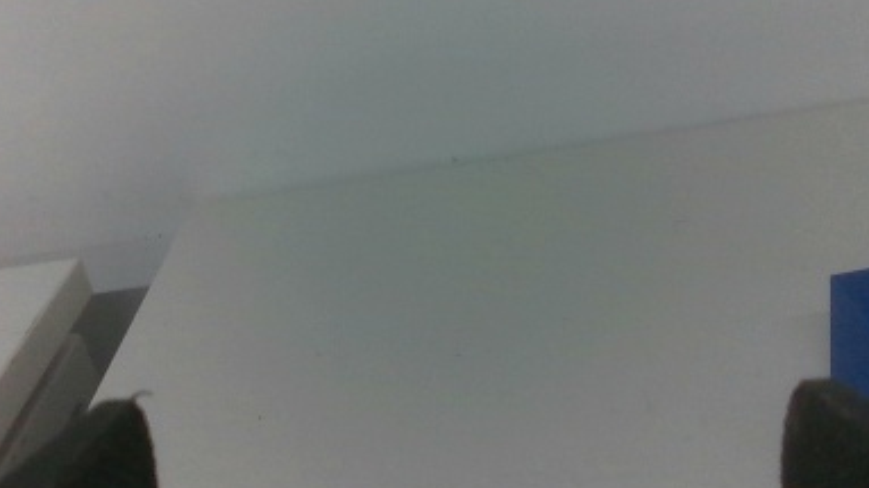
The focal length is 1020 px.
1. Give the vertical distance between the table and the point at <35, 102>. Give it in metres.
0.081 m
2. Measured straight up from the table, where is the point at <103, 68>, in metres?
0.095 m
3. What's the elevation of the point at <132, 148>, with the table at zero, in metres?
0.042 m
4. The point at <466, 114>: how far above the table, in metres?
0.029 m
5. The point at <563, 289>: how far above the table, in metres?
0.000 m
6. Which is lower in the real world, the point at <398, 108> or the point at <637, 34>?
the point at <398, 108>
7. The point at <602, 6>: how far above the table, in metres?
0.082 m
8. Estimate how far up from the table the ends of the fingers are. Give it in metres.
0.189 m
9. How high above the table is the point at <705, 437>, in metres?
0.000 m
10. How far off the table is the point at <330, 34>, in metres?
0.093 m
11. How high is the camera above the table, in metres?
0.268 m
